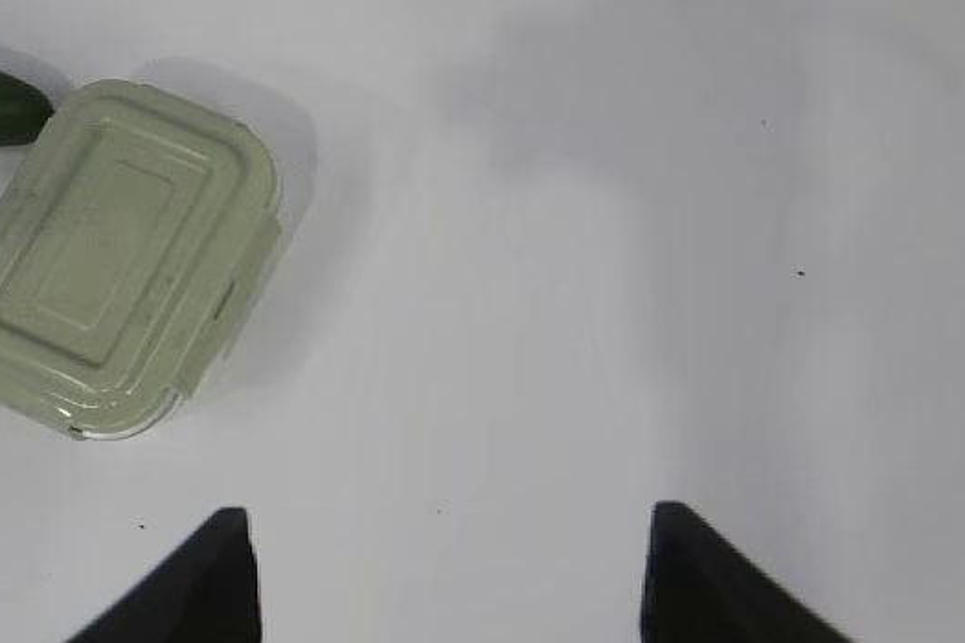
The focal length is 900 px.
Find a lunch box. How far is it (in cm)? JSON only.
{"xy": [113, 254], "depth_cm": 36.4}
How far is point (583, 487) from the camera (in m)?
0.397
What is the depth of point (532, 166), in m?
0.433
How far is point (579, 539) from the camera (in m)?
0.391
